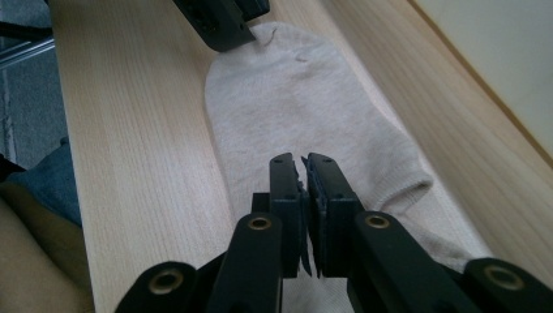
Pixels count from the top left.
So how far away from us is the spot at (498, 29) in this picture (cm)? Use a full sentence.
Relative to the camera, the spot at (498, 29) sits at a depth of 11.6 centimetres.

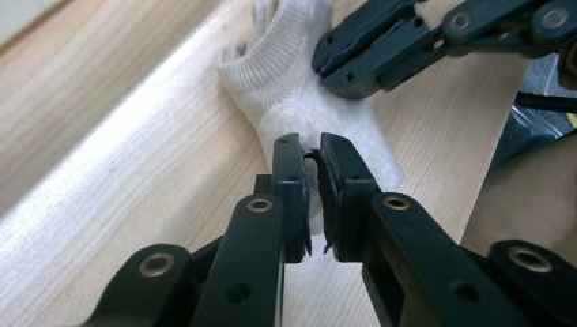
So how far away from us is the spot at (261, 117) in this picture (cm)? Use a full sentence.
Relative to the camera, the spot at (261, 117) sits at a depth of 10.6 centimetres.

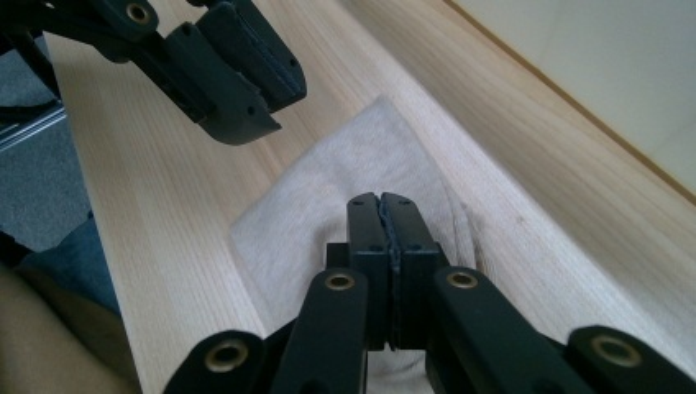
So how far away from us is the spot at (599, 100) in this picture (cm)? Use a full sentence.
Relative to the camera, the spot at (599, 100) sits at a depth of 14.1 centimetres.

